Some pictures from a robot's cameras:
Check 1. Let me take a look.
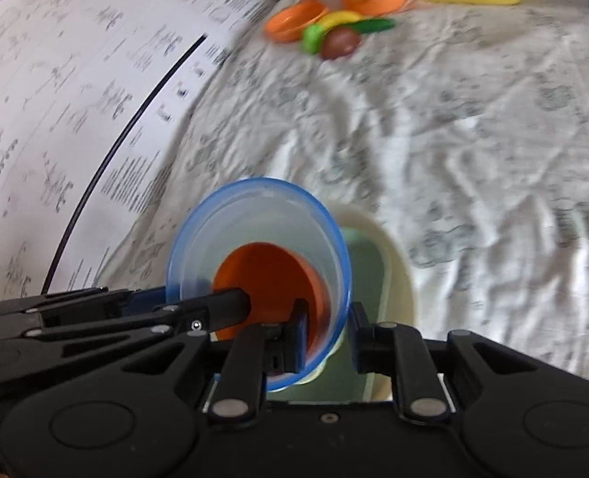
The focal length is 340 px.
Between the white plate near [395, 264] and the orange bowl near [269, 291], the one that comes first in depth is the orange bowl.
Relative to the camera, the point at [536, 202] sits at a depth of 7.8 inches.
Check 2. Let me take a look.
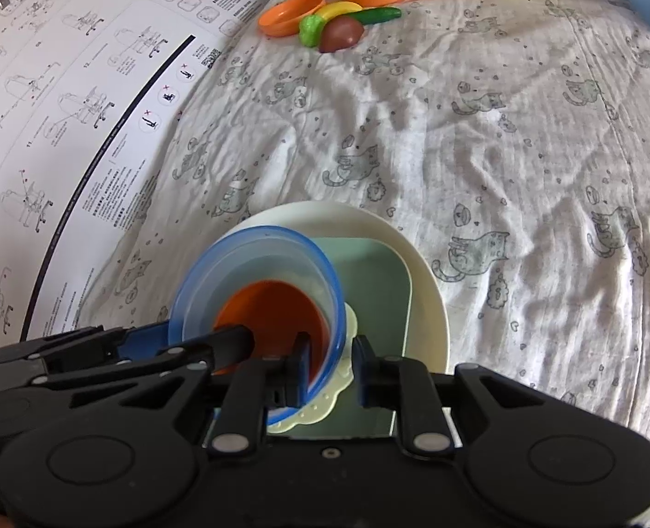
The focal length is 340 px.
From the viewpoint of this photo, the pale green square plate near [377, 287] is 7.4 inches away.
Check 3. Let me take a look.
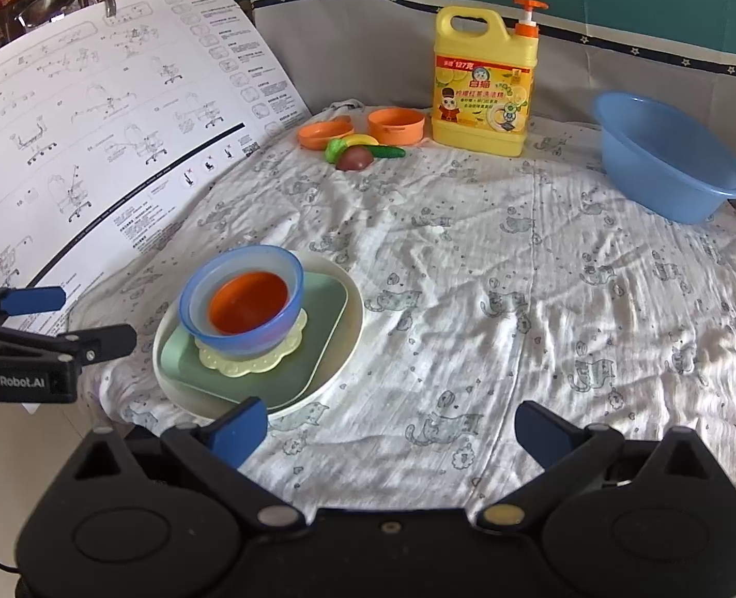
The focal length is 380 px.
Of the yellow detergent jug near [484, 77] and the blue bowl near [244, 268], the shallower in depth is the blue bowl.
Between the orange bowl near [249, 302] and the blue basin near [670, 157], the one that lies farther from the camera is the blue basin.
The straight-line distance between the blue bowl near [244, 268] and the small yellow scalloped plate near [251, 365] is 3.3 inches.
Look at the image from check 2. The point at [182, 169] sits 13.2 inches from the camera.
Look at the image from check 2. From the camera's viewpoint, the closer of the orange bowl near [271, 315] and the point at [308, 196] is the orange bowl near [271, 315].
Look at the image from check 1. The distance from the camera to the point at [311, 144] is 12.2 inches.
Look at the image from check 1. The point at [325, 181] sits 11.1 inches from the camera.
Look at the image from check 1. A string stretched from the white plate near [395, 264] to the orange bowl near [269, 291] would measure 3.6 inches.
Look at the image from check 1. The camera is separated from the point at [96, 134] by 15.9 inches.
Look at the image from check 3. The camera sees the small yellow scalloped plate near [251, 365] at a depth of 11.2 inches.
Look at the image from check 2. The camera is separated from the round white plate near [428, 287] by 6.8 inches.
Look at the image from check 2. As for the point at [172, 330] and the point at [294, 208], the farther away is the point at [294, 208].
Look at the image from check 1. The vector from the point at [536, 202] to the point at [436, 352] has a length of 7.3 inches.
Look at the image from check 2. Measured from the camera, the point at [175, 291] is 10.6 inches away.
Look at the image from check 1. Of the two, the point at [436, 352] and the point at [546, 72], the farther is the point at [546, 72].
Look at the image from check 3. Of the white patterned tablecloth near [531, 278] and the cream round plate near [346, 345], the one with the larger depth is the white patterned tablecloth.
